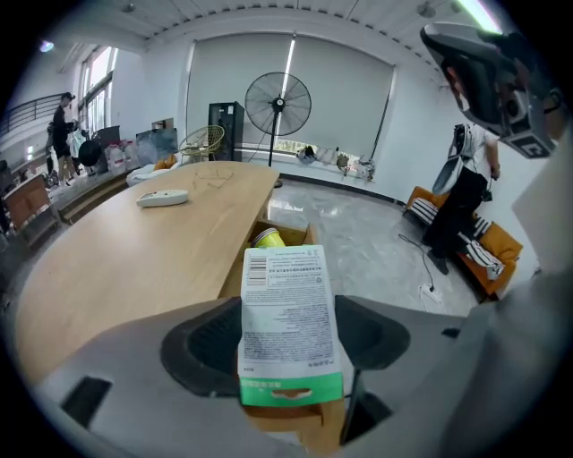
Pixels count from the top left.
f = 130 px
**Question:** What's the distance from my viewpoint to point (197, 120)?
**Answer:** 67.9 inches

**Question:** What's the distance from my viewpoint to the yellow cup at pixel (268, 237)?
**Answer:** 10.1 inches

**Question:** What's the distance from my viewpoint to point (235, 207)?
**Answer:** 10.2 inches

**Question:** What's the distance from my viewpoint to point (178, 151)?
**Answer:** 71.3 inches

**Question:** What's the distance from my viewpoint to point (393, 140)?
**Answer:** 65.5 inches

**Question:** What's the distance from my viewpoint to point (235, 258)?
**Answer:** 6.3 inches

